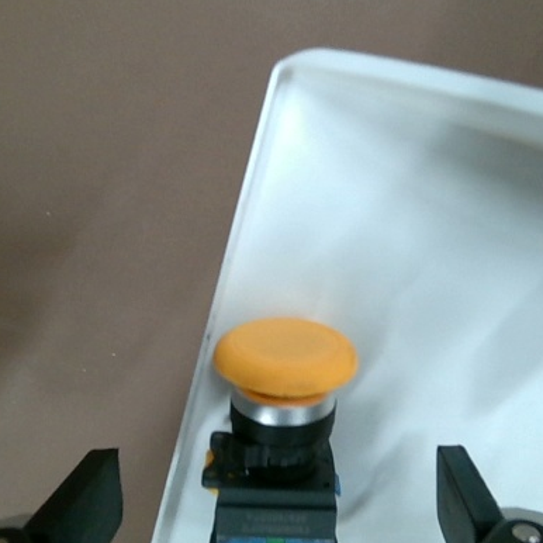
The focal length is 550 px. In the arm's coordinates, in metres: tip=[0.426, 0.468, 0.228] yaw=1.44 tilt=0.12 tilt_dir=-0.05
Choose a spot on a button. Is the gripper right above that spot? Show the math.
Button: pixel (284, 405)
Going straight down, the gripper lands at: (283, 393)
Error right in the picture ≈ 0.001 m
Error up in the picture ≈ -0.008 m
Picture right, in the arm's axes = (cos(yaw), sin(yaw)) = (cos(1.44), sin(1.44)) = (0.130, 0.991)
Picture up, in the arm's axes = (-sin(yaw), cos(yaw)) = (-0.991, 0.130)
Move = error right × picture right + error up × picture up = 0.001 × (0.130, 0.991) + (-0.008) × (-0.991, 0.130) = (0.008, 0.000) m
Target = tip + move = (0.426, 0.468) + (0.008, 0.000) = (0.434, 0.468) m
Length of the move = √(0.008² + 0.000²) = 0.008 m
Lined up (within 0.02 m)? 0.008 < 0.02, so yes
